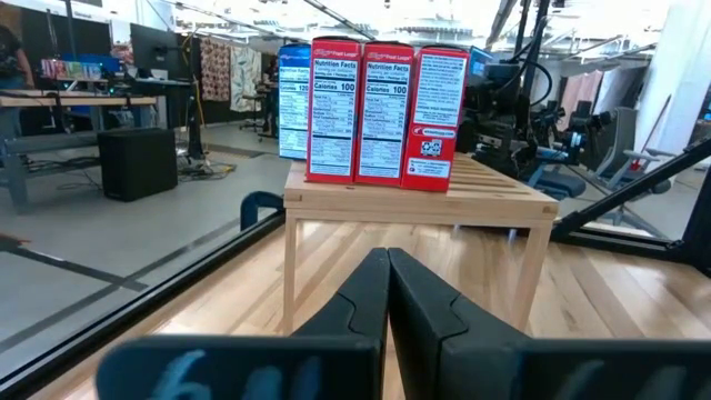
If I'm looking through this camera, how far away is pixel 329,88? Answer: roughly 0.30 m
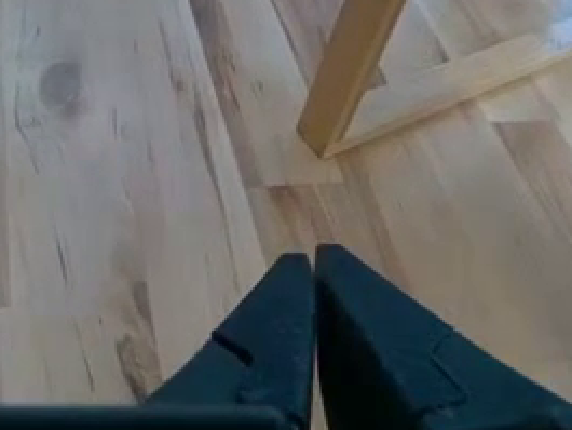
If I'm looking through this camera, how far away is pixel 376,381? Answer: roughly 0.07 m
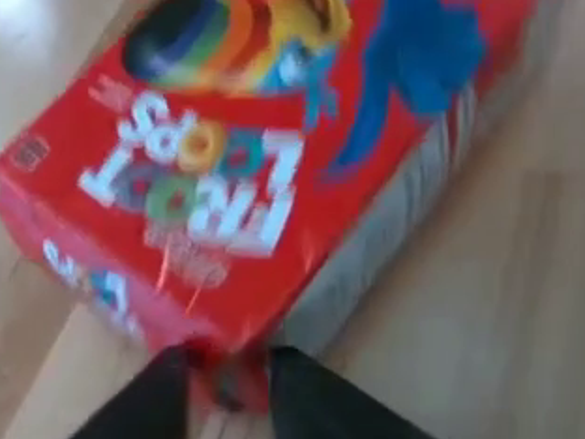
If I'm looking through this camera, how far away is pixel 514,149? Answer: roughly 0.16 m
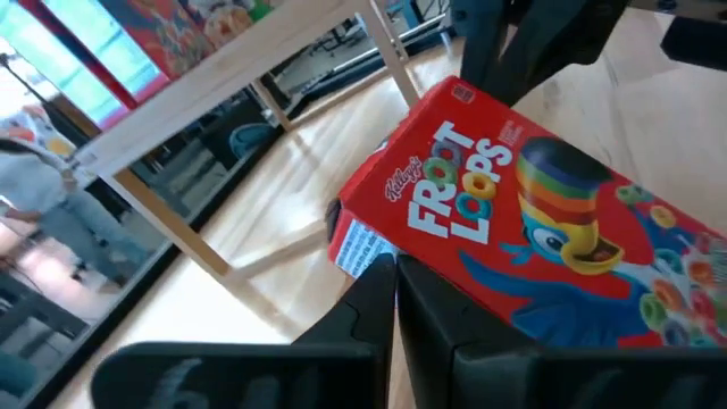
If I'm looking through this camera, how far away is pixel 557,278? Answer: roughly 0.10 m
